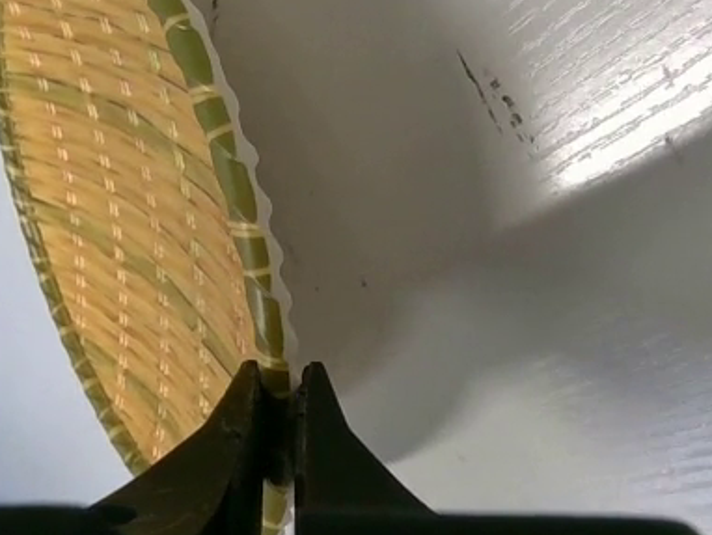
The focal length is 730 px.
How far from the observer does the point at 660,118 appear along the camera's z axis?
11.4cm

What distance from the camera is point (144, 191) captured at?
0.627 feet

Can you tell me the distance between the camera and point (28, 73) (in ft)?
0.69

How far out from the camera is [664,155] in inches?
4.54

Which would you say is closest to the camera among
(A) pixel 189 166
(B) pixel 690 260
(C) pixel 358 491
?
(C) pixel 358 491

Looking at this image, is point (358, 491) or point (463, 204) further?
point (463, 204)

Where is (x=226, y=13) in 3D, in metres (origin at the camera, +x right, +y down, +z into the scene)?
(-0.030, -0.058, 0.166)

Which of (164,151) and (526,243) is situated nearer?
(526,243)

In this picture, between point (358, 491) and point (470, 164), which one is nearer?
point (358, 491)

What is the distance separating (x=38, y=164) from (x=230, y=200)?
0.14 meters

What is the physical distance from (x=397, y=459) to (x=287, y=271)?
0.06 metres

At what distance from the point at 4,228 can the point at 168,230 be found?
146 millimetres

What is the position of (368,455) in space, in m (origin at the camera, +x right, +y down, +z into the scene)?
(0.001, 0.024, 0.095)

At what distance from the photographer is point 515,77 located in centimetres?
12.7

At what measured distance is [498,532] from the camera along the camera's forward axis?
0.110ft

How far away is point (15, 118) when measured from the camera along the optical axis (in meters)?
0.23

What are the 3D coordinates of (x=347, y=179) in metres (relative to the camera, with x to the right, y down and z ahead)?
(-0.002, -0.019, 0.161)

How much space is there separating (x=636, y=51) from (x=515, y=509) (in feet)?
0.33

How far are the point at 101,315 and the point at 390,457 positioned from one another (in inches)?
4.25

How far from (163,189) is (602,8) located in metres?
0.11

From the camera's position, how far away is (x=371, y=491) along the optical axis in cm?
8.2

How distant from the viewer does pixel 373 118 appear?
0.493ft

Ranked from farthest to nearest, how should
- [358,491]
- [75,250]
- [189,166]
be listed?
[75,250], [189,166], [358,491]
